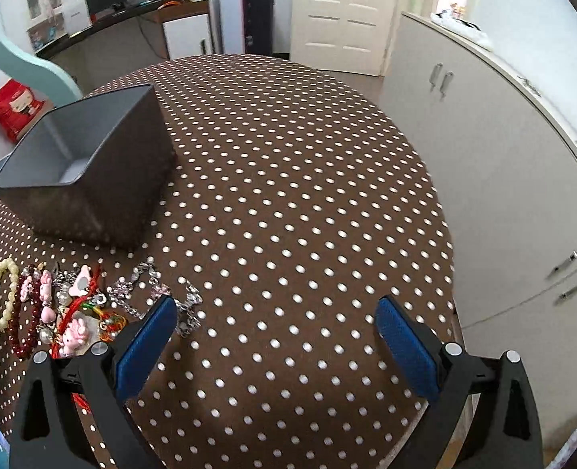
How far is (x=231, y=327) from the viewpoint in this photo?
0.419ft

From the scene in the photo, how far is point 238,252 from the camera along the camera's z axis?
0.495 feet

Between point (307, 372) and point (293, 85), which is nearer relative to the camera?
point (307, 372)

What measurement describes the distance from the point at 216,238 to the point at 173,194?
0.181ft

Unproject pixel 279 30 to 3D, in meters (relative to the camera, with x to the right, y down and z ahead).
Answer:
(-0.046, -1.638, 1.494)

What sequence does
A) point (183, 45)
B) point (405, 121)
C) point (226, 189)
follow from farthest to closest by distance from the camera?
point (183, 45)
point (405, 121)
point (226, 189)

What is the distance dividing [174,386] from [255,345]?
53mm

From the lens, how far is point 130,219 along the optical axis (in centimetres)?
13.2

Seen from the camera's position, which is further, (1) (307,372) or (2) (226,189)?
(2) (226,189)

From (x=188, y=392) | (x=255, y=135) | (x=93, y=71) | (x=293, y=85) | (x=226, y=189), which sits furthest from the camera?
(x=93, y=71)

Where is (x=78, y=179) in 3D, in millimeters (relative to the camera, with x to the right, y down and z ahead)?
(-98, -25, 83)

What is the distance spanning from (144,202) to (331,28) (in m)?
2.114

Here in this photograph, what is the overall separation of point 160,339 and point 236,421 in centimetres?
6.2

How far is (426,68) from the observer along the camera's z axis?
704mm

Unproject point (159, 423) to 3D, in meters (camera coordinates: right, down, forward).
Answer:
(-0.070, 0.107, 0.094)

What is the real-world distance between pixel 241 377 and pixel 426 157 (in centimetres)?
104.3

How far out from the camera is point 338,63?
1.741 meters

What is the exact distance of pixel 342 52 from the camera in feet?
5.373

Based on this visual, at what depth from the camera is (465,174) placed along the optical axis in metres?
0.673

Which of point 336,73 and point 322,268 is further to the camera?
point 336,73

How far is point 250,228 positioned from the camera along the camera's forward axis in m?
0.160

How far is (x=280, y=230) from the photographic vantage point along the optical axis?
160 mm

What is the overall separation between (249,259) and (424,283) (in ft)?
0.379
